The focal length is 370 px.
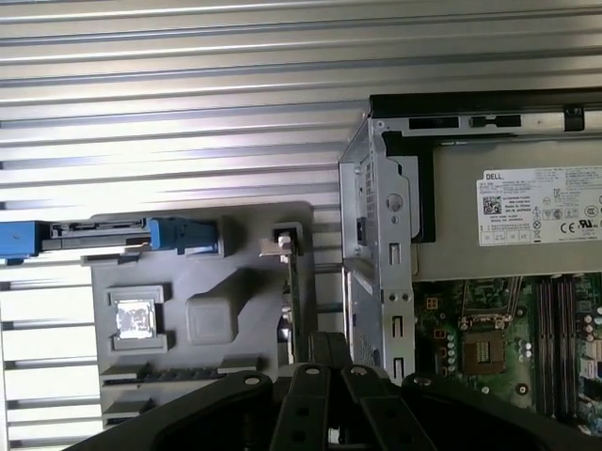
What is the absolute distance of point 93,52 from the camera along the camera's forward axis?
361mm

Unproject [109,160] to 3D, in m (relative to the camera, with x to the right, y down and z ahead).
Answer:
(-0.188, -0.068, 0.362)

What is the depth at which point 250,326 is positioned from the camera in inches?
14.06

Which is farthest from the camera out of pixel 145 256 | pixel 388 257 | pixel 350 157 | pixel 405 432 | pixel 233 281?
pixel 145 256

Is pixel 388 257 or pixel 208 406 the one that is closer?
pixel 208 406

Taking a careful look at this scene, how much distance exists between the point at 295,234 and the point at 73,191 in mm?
227

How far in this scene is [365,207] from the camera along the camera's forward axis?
306 millimetres

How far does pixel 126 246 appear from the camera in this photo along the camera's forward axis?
21.0 centimetres

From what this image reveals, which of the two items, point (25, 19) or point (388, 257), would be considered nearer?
point (388, 257)

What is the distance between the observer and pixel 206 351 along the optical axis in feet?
1.17

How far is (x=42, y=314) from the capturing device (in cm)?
36.4

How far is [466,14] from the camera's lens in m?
0.36

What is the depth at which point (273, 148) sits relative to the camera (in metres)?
0.36

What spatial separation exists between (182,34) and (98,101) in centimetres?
10.6

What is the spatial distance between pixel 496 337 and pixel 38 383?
451 mm

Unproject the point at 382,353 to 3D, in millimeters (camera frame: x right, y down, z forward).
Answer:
(43, 66, 197)

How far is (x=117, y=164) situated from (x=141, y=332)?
0.16 meters

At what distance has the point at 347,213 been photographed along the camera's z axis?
35.4 centimetres

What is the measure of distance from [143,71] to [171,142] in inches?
2.94

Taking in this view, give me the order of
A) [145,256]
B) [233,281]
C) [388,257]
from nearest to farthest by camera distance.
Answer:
1. [388,257]
2. [233,281]
3. [145,256]

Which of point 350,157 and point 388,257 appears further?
point 350,157

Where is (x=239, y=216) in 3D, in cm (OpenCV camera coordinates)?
(-6.0, -1.2, 35.7)

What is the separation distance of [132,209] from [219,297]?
0.19 m
